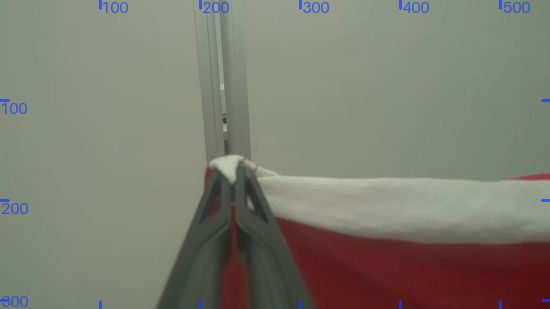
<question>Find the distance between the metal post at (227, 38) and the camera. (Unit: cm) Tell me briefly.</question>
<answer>Roughly 45.5 cm.</answer>
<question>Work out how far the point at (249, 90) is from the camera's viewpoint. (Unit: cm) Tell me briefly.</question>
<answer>Close to 49.0 cm.</answer>
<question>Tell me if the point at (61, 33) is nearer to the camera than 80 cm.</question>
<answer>yes</answer>
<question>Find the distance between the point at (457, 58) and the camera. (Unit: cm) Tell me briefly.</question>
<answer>Maybe 64.6 cm.</answer>
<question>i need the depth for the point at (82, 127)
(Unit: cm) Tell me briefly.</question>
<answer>Estimated at 39.3 cm.</answer>
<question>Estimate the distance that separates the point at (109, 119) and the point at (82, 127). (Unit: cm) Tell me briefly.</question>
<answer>Straight line: 3.6 cm.</answer>
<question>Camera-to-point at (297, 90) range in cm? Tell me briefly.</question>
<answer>52.5 cm.</answer>
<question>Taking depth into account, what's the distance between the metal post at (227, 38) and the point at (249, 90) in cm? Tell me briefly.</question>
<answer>8.6 cm or so.</answer>
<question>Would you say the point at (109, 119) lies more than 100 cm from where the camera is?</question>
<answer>no</answer>
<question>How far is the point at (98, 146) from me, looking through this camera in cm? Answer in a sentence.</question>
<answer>The point at (98, 146) sits about 40.5 cm away.</answer>
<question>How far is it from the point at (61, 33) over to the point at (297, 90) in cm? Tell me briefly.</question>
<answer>36.1 cm or so.</answer>
